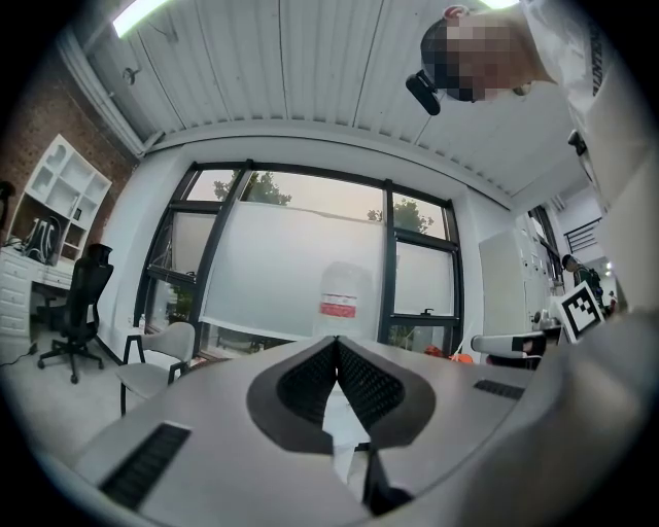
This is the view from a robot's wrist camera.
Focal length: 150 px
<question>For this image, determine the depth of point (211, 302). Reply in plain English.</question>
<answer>Looks like 1.15 m.</answer>
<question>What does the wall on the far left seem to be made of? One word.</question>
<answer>Brick</answer>
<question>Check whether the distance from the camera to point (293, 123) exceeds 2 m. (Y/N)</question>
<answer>N</answer>
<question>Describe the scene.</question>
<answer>A fisheye view shows a bright room with large dark-framed windows, a white ribbed ceiling and a gripper in the foreground. A desk with shelves and chairs are on the left, while a person with a blurred face leans in at the top right. A clear container with a red and white label stands near the middle.</answer>
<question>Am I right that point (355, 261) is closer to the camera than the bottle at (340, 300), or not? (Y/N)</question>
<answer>N</answer>
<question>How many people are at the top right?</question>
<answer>There is one person at the top right.</answer>
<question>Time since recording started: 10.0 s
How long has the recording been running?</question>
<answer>10.0 seconds</answer>
